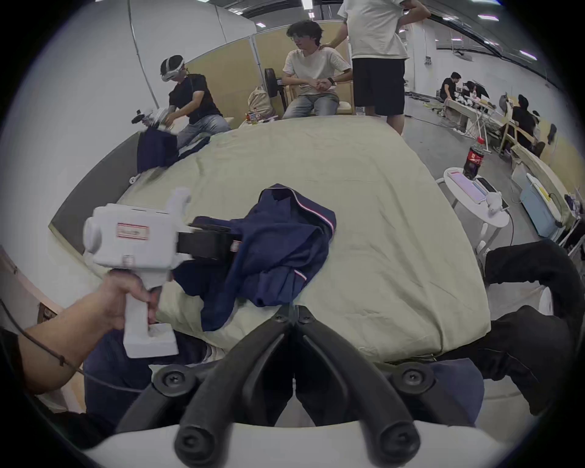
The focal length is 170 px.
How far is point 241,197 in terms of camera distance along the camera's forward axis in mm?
474

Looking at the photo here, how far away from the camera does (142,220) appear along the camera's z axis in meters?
0.138

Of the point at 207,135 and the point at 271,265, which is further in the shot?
the point at 207,135

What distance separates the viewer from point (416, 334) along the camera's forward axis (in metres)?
0.192

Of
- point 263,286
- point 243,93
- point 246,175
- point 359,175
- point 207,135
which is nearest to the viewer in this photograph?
point 263,286

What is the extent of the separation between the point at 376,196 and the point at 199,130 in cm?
163.9

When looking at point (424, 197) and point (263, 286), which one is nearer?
point (263, 286)

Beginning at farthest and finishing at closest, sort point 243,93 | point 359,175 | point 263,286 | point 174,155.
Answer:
point 243,93 → point 174,155 → point 359,175 → point 263,286

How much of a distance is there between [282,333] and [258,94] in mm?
2204

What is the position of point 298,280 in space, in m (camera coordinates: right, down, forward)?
(0.009, 0.074, 0.273)

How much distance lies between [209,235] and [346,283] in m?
0.221

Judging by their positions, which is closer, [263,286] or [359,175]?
[263,286]

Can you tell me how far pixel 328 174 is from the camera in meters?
0.472

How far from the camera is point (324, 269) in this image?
295mm

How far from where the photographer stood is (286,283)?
10.46 inches

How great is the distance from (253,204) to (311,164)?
0.760ft

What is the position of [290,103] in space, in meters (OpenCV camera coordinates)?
(-0.017, -1.067, 1.160)

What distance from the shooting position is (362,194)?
1.308 ft

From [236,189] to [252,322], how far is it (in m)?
0.394

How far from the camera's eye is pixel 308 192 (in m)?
0.435

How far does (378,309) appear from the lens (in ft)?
0.765

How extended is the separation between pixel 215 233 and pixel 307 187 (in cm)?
30.5

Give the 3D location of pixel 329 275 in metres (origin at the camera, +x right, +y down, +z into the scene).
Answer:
(0.063, 0.070, 0.287)
